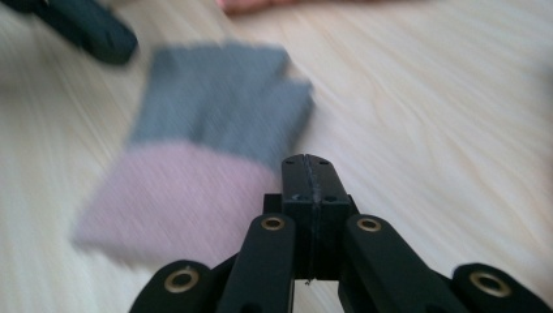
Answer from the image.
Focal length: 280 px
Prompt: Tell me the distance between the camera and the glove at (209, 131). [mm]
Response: approx. 171 millimeters

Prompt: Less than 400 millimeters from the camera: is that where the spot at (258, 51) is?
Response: yes

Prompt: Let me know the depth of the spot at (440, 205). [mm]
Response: approx. 152 millimeters

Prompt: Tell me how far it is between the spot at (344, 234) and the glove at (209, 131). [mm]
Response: approx. 121 millimeters

